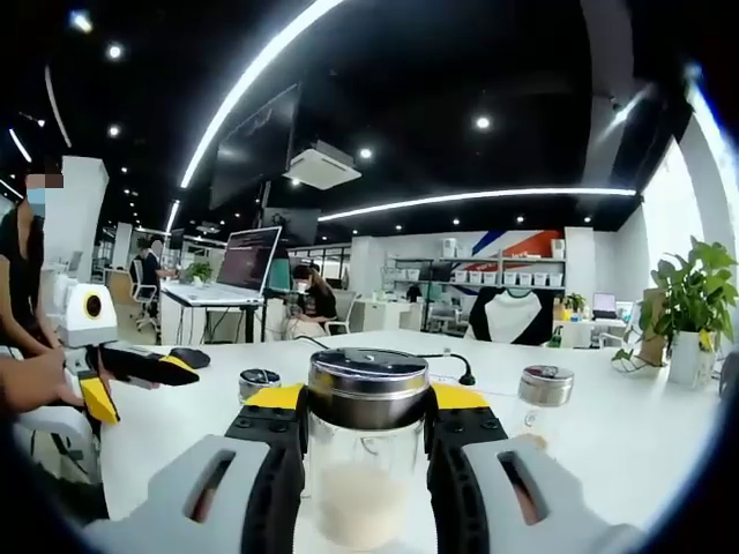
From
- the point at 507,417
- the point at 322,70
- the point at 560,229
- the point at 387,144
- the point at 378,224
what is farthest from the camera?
the point at 378,224

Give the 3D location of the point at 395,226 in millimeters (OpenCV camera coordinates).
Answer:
(682, -1214, 5809)

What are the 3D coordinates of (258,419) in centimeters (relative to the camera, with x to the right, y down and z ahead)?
(-3.8, 4.9, 6.7)

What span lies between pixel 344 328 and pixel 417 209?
11.662 feet

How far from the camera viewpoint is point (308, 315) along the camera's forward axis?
93.24 inches

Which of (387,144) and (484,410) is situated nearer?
(484,410)

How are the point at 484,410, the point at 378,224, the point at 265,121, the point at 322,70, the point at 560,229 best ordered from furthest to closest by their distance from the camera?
the point at 378,224
the point at 560,229
the point at 322,70
the point at 265,121
the point at 484,410

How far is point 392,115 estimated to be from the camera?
8.102 feet

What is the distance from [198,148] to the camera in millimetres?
2327

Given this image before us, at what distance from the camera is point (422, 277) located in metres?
4.049

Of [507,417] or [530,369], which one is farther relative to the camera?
[507,417]

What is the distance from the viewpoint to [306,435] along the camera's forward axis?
0.086m

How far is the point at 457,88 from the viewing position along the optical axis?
5.977 feet

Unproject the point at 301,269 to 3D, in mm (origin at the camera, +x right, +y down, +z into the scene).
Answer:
(-650, -73, 2371)

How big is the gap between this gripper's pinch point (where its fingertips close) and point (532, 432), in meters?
0.152

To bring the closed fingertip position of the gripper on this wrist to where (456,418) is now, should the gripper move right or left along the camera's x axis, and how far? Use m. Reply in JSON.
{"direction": "right", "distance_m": 0.020}

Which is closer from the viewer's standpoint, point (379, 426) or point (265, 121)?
point (379, 426)

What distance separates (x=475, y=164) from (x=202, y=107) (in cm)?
391.4

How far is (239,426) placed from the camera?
0.200ft

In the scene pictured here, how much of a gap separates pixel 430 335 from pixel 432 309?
351.6 centimetres

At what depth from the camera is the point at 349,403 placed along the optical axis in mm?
83

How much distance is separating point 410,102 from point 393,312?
113.59 inches

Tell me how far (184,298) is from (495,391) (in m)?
0.767

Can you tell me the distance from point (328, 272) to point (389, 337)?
5.042 metres

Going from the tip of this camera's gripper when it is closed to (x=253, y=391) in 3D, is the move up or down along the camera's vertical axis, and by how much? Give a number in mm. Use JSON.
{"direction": "down", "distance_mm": 50}

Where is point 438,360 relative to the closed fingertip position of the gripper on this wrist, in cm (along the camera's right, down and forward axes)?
(19.2, 18.6, 52.5)

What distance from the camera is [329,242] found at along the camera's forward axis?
598.6 cm
